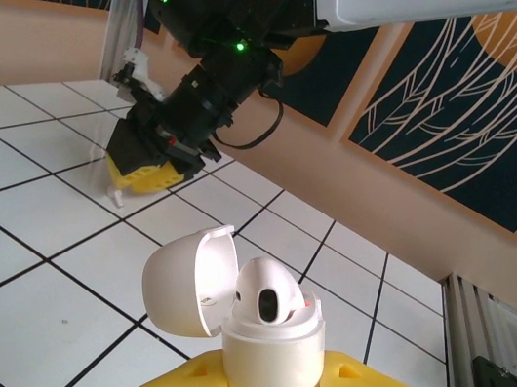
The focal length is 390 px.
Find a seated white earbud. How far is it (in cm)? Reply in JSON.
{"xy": [270, 293], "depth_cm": 7.2}
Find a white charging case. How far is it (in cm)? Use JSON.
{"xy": [273, 351], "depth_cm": 6.9}
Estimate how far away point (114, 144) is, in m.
0.384
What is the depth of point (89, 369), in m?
0.277
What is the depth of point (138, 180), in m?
0.428
